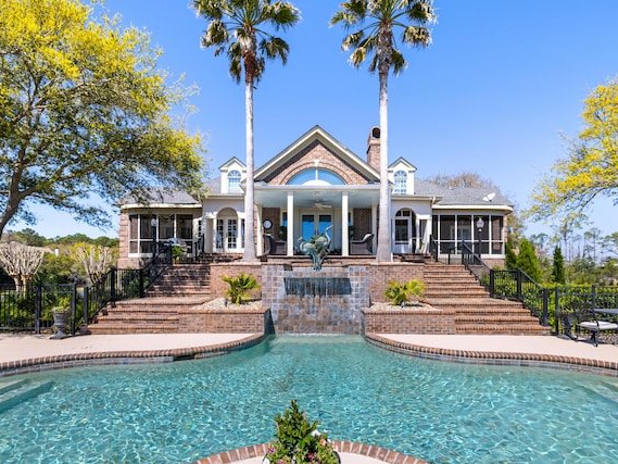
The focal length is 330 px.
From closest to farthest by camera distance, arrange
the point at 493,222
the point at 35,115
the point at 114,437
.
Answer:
the point at 114,437 < the point at 35,115 < the point at 493,222

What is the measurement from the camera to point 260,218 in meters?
19.6

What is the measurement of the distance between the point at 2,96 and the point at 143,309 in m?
7.06

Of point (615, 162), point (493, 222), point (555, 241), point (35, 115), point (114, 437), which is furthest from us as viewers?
point (493, 222)

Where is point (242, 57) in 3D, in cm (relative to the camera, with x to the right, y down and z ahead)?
(-303, -803, 1534)

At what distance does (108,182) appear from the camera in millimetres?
13286

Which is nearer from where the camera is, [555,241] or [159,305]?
[159,305]

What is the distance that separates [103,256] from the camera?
21053 mm

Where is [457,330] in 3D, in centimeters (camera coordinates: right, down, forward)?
(447, 296, 989)

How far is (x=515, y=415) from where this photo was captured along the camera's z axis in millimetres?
5212

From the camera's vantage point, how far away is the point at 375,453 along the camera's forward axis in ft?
12.0

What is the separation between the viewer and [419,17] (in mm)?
14401

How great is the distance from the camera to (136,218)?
70.4 feet

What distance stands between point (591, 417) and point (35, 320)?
45.0ft

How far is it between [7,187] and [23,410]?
39.4 feet

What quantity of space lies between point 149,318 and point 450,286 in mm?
11185

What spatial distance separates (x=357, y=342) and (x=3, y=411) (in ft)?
24.7

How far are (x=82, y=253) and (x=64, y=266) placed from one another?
890cm

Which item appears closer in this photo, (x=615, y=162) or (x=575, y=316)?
(x=575, y=316)

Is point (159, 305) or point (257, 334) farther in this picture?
point (159, 305)

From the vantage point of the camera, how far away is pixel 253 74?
15432 millimetres

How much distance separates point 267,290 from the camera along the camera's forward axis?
11112 millimetres

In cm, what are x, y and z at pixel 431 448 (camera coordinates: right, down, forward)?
(160, 280, 429)
